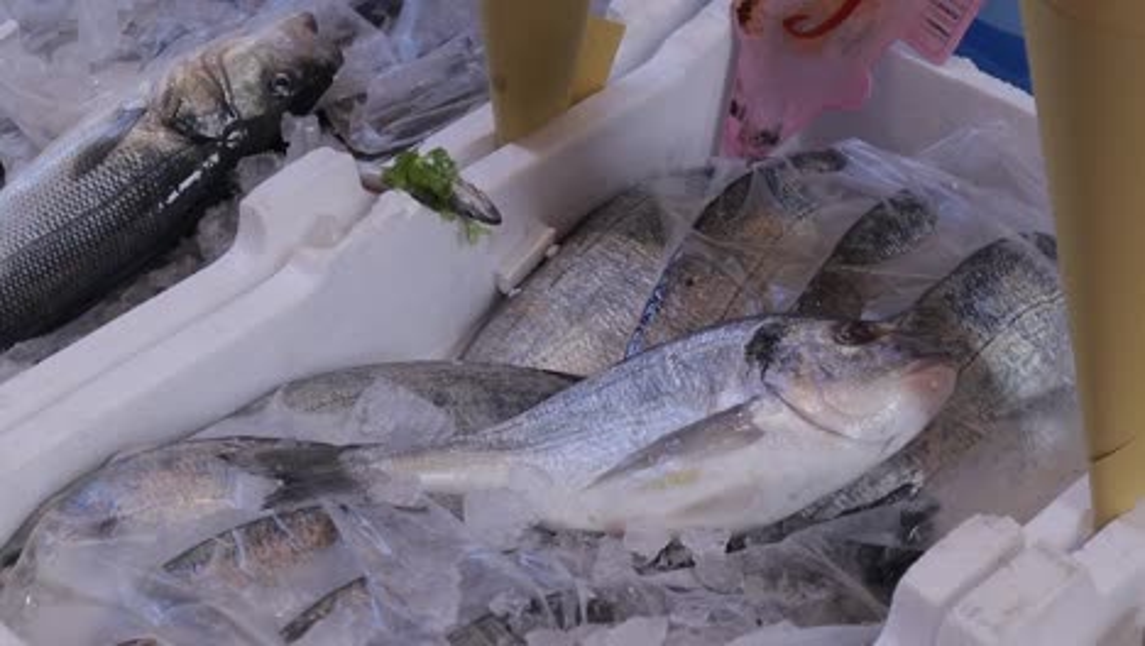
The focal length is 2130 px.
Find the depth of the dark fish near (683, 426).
100.7 cm
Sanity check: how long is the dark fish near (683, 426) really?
33.0 cm
